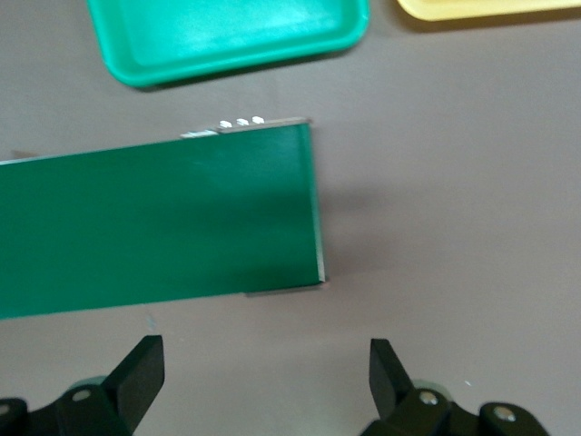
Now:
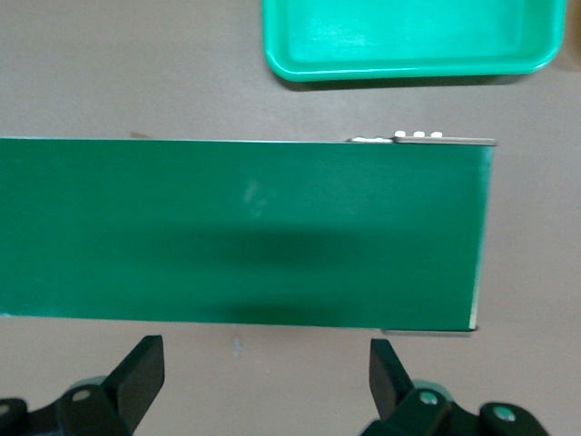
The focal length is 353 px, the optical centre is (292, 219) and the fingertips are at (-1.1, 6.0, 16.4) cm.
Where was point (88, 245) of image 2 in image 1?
out of view
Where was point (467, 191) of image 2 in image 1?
[292, 165]
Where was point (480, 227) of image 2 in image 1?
[311, 194]
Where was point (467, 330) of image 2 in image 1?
[318, 283]
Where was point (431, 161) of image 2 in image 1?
[255, 144]
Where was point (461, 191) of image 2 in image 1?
[287, 166]
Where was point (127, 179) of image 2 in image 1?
out of view
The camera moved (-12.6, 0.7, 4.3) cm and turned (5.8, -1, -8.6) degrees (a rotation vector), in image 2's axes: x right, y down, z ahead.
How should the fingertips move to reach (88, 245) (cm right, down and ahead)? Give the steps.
In image 1: out of view, so can't triangulate
Depth by eye ≈ 28.4 cm
Right of the camera ≈ -16.6 cm
Down from the camera ≈ 2.1 cm
Offset = (right, down, depth) - fingertips = (-16.6, 2.1, 28.4) - (-1.1, 6.0, 16.4) = (-15.5, -3.9, 12.0) cm
Would the fingertips close on that exact spot? no
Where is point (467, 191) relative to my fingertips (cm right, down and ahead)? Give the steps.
In image 1: (292, 165)
Lens distortion: small
Corrected for the turn = (292, 165) rotated by (-5.8, 1, 8.6) degrees = (303, 202)
Parallax in x = 303 - 467 = -164 px
Pixels from centre = 303 - 292 = 11 px
Depth = (focal length * move right - pixels from centre * move ahead) / parallax = (353 * (-12.6) - 11 * 4.3) / (-164) = (-4447.8 - 47.3) / (-164) = -4495.1 / (-164) = 27.4 cm
Right of the camera = (x - centre x) * depth / focal length = (467 - 292) * 27.4 / 353 = 13.6 cm
Down from the camera = (y - centre y) * depth / focal length = (191 - 219) * 27.4 / 353 = -2.2 cm
Offset = (right, down, depth) - fingertips = (13.6, -2.2, 27.4) - (-1.1, 6.0, 16.4) = (14.7, -8.2, 11.0) cm
Would the fingertips close on that exact spot? no
